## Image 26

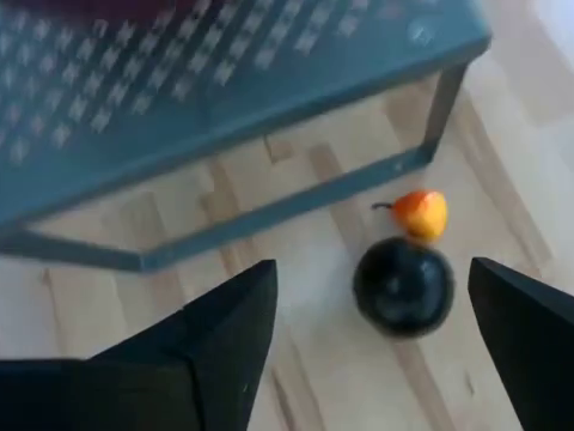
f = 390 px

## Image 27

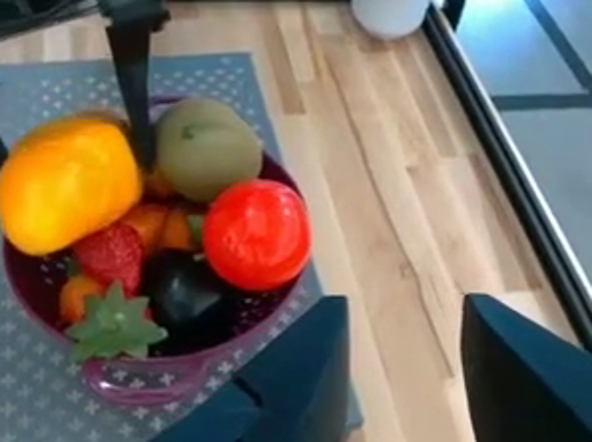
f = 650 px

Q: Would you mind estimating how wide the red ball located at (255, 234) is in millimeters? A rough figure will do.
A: 51
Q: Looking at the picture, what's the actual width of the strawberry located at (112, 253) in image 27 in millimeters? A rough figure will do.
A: 32
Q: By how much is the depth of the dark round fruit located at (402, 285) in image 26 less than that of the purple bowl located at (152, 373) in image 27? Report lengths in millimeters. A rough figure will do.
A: 86
